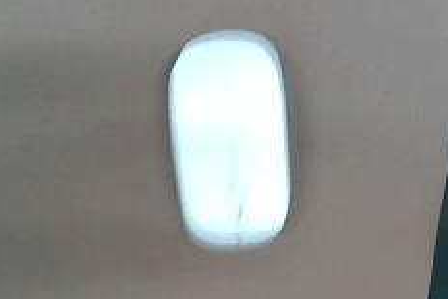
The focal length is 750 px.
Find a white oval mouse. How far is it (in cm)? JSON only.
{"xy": [224, 85], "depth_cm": 39.4}
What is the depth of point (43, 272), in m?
0.432
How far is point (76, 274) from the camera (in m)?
0.433
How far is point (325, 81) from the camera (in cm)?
40.7
